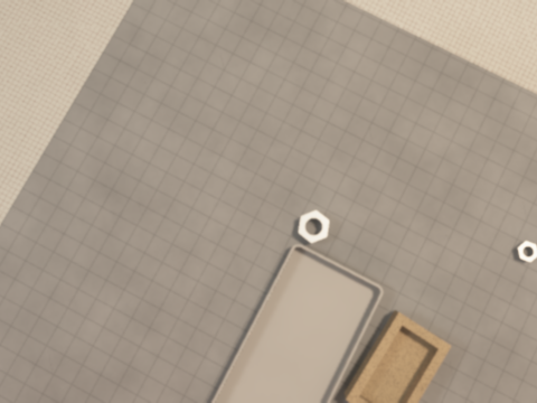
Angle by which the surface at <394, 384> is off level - 0 degrees
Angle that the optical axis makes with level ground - 81 degrees
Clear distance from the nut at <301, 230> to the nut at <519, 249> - 17.3 centimeters
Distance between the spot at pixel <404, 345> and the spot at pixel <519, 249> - 13.6 centimeters
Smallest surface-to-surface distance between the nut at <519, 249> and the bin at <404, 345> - 10.2 centimeters
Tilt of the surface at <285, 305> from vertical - 90 degrees
